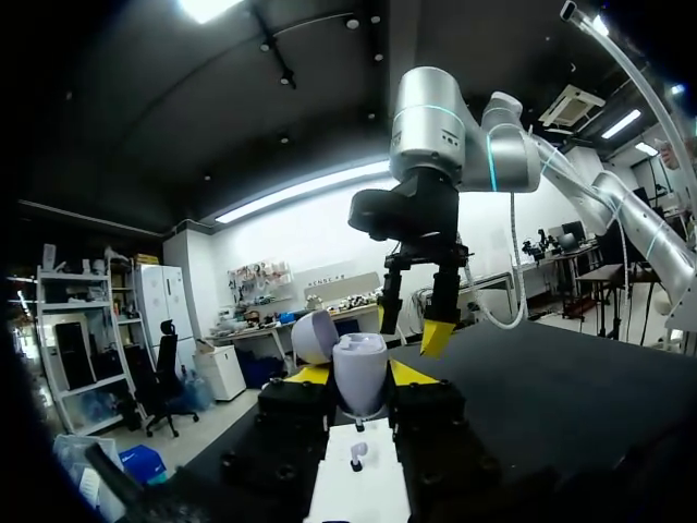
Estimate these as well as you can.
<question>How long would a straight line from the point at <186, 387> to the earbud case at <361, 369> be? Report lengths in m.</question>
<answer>2.81 meters</answer>
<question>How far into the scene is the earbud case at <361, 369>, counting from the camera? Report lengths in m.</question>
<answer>0.09 meters</answer>
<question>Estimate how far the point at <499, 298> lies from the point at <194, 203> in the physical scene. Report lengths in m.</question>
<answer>5.23 meters</answer>
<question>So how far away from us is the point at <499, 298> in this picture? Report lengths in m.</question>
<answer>2.93 meters</answer>
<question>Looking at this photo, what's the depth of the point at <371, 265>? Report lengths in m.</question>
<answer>3.16 meters</answer>
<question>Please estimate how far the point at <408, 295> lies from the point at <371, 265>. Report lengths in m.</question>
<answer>0.66 meters</answer>
